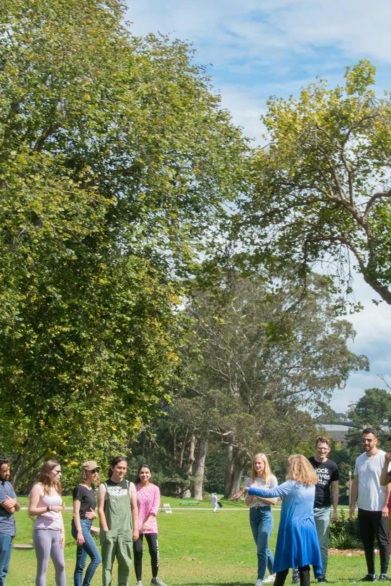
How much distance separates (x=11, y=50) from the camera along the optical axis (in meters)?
23.0

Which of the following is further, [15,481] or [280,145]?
[15,481]

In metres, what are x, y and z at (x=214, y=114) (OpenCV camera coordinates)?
(0.59, -5.47, 26.62)

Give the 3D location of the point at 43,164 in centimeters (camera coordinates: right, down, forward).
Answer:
(-373, -316, 2142)

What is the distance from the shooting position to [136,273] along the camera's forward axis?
22.9 m

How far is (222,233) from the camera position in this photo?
82.2 ft

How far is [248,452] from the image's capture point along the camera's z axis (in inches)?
2293

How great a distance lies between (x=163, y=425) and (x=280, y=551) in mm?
57033

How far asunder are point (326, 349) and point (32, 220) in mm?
38942

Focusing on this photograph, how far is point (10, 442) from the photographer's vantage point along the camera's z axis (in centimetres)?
3254

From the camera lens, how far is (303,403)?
5989cm

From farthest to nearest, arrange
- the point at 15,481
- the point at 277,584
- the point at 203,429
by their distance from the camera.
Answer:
the point at 203,429 > the point at 15,481 > the point at 277,584

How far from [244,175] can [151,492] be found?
13.1 metres

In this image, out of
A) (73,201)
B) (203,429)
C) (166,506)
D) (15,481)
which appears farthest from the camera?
(203,429)

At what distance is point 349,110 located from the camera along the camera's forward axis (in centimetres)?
2193

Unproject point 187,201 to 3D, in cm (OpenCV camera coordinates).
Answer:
(-21, -260, 2478)

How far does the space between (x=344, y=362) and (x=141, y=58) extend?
125ft

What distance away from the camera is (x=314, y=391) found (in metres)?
59.3

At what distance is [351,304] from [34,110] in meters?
9.90

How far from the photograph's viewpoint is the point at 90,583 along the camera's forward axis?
47.8 feet

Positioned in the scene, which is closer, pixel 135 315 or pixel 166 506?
pixel 135 315

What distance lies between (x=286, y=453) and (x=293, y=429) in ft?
7.04

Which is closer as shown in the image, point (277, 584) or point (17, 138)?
point (277, 584)
